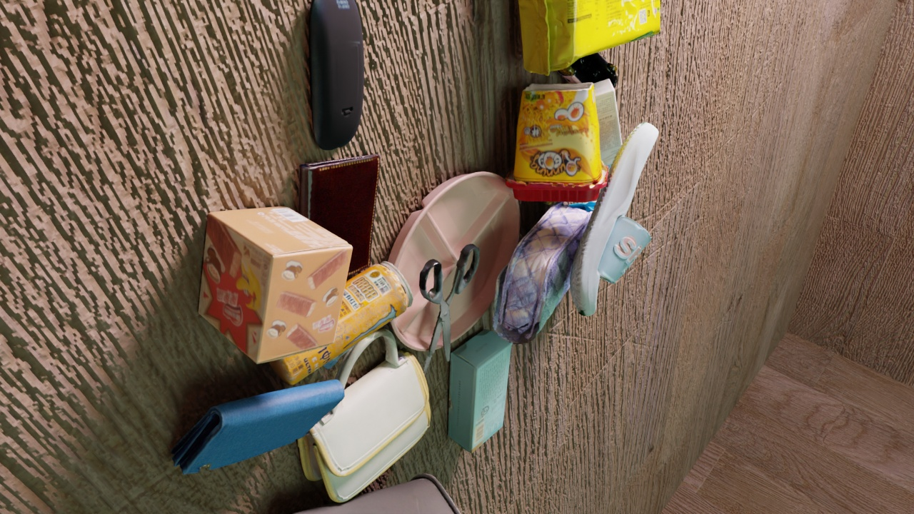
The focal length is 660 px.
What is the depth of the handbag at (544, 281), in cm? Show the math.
Edge pixels: (594, 202), (509, 342)
True size ≈ 21.8 cm
Size in pixels = sqrt((594 - 509)^2 + (342 - 202)^2) = 164 px
Depth = focal length * true size / size in pixels = 660 * 21.8 / 164 = 87.7 cm
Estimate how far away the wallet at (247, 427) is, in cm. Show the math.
Edge pixels: (171, 451), (342, 398)
True size ≈ 16.6 cm
Size in pixels = sqrt((342 - 171)^2 + (451 - 398)^2) = 179 px
Depth = focal length * true size / size in pixels = 660 * 16.6 / 179 = 61.2 cm
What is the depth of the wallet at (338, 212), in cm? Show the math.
Edge pixels: (355, 157), (351, 275)
True size ≈ 11.3 cm
Size in pixels = sqrt((355 - 351)^2 + (275 - 157)^2) = 118 px
Depth = focal length * true size / size in pixels = 660 * 11.3 / 118 = 63.2 cm
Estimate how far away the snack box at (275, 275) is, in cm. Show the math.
Edge pixels: (276, 206), (276, 360)
True size ≈ 12.7 cm
Size in pixels = 360 - 206 = 154 px
Depth = focal length * true size / size in pixels = 660 * 12.7 / 154 = 54.4 cm
